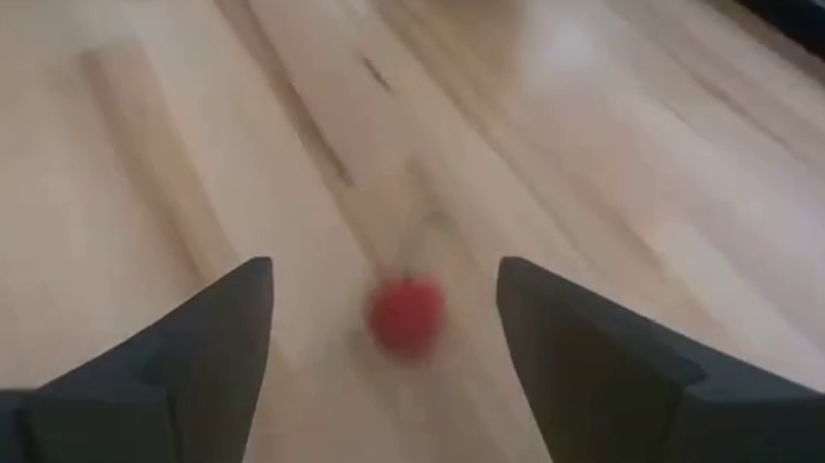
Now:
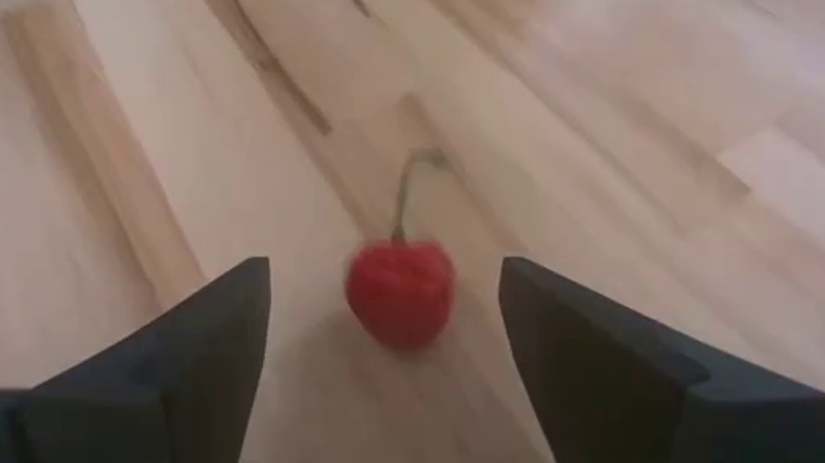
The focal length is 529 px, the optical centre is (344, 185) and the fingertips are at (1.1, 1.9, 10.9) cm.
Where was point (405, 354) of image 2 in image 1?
[409, 368]
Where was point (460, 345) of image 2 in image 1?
[451, 363]
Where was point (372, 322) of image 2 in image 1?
[382, 340]
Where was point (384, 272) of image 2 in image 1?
[393, 298]
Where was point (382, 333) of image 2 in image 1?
[390, 350]
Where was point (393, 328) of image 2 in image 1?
[399, 345]
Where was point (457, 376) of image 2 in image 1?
[451, 387]
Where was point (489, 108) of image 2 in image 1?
[477, 177]
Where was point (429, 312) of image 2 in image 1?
[430, 334]
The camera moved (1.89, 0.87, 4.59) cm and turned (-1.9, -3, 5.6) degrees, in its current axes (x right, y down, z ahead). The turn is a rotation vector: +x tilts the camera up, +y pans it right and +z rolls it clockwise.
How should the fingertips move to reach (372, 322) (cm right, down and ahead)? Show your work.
Same point in image 1: (382, 340)
Lens distortion: small
Without the rotation = (382, 340) rotated by (1.9, 3, -5.6) degrees = (424, 316)
Disparity in x = 424 - 372 = 52 px
Pixels from centre = 424 - 344 = 80 px
Depth = (focal length * move right - pixels from centre * move ahead) / disparity = (529 * 1.89 - 80 * 4.59) / 52 = (999.81 - 367.2) / 52 = 632.61 / 52 = 12.2 cm
Right of the camera = (x - centre x) * depth / focal length = (372 - 344) * 12.2 / 529 = 0.6 cm
Down from the camera = (y - centre y) * depth / focal length = (322 - 185) * 12.2 / 529 = 3.2 cm
Offset = (right, down, depth) - fingertips = (0.6, 3.2, 12.2) - (1.1, 1.9, 10.9) = (-0.5, 1.3, 1.3) cm
Is that point where the fingertips would close? maybe
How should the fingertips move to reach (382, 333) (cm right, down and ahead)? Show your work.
Same point in image 1: (390, 350)
Lens distortion: small
Without the rotation = (390, 350) rotated by (1.9, 3, -5.6) degrees = (432, 325)
Disparity in x = 432 - 382 = 50 px
Pixels from centre = 432 - 344 = 88 px
Depth = (focal length * move right - pixels from centre * move ahead) / disparity = (529 * 1.89 - 88 * 4.59) / 50 = (999.81 - 403.92) / 50 = 595.89 / 50 = 11.9 cm
Right of the camera = (x - centre x) * depth / focal length = (382 - 344) * 11.9 / 529 = 0.9 cm
Down from the camera = (y - centre y) * depth / focal length = (333 - 185) * 11.9 / 529 = 3.3 cm
Offset = (right, down, depth) - fingertips = (0.9, 3.3, 11.9) - (1.1, 1.9, 10.9) = (-0.2, 1.4, 1.0) cm
Is that point where the fingertips would close? maybe
